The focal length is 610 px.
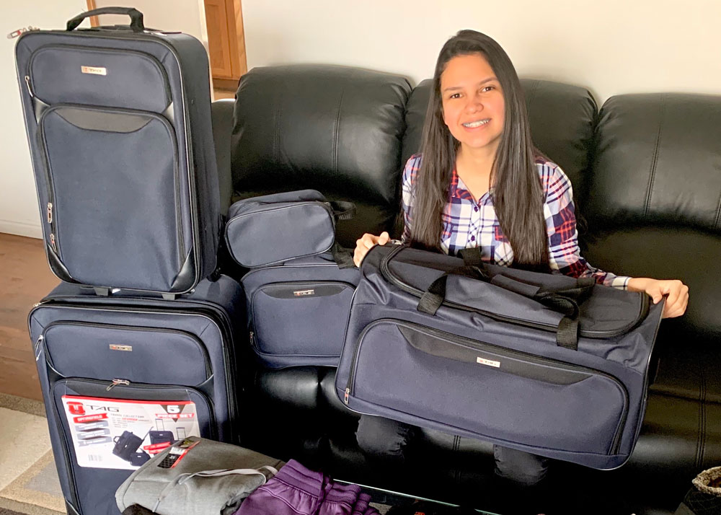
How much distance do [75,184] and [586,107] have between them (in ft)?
4.43

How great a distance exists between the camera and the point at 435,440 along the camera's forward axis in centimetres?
133

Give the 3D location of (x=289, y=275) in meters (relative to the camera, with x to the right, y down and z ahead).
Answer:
(-0.16, 0.04, 1.37)

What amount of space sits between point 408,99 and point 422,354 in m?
1.00

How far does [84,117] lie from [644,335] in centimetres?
111

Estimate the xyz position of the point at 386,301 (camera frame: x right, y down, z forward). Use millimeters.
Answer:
(50, 87, 1186)

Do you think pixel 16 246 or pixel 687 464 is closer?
pixel 687 464

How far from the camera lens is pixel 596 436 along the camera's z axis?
3.62 ft

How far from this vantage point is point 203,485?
3.55 ft

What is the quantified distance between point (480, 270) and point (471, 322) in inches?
4.2

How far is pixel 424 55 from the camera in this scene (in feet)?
6.57

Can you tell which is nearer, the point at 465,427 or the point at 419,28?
the point at 465,427

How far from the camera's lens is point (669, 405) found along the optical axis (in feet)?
4.10

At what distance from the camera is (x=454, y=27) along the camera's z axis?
76.3 inches

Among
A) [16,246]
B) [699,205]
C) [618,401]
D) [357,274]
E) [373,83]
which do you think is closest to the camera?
[618,401]

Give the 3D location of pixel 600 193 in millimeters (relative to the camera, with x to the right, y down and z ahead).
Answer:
(661, -176, 1665)

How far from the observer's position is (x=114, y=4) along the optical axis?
8.71ft

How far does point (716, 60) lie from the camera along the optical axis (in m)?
1.73

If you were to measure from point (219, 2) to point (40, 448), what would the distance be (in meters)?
3.84

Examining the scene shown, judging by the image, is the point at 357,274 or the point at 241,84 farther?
the point at 241,84

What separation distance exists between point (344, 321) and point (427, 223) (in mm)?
291

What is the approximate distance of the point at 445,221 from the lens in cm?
140

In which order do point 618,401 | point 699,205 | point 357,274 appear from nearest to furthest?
1. point 618,401
2. point 357,274
3. point 699,205
